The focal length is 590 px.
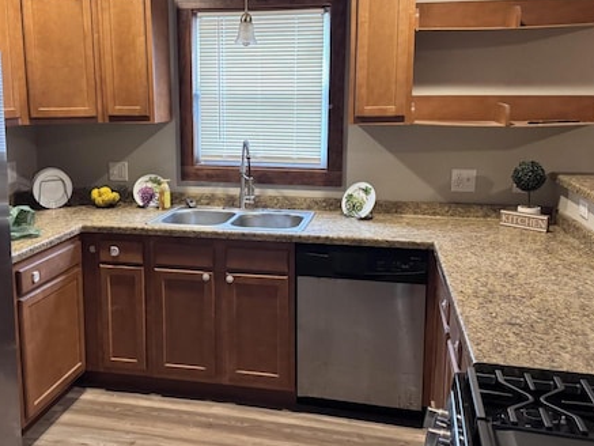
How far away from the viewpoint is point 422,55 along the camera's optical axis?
3031 millimetres

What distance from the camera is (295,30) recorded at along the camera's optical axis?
3.15 meters

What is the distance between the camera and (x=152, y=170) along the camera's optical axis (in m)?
3.40

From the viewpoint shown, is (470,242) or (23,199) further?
(23,199)

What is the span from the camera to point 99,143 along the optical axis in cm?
340

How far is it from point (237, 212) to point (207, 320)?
65cm

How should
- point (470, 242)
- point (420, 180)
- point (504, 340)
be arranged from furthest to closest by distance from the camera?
point (420, 180) > point (470, 242) > point (504, 340)

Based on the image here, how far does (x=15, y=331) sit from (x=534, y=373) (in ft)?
6.10

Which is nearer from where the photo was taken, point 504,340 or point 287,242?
point 504,340

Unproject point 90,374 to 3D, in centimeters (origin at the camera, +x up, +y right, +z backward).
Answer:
(-81, -110, -310)

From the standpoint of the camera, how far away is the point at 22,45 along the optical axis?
2811 millimetres

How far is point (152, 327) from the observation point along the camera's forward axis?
9.69 ft

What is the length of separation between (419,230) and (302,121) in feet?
2.99

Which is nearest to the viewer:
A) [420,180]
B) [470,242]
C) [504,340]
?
[504,340]

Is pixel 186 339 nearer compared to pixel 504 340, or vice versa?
pixel 504 340

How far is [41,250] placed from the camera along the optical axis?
2519 mm

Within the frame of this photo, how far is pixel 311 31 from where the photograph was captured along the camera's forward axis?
3148 mm

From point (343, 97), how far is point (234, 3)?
0.78 m

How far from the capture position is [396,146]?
3.18m

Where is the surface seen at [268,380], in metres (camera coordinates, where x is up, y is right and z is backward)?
(-0.77, -0.14, -2.93)

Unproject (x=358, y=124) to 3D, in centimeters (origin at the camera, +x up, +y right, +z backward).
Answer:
(50, 31, -297)

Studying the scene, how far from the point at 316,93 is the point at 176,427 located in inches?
73.3

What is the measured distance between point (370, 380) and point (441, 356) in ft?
1.63
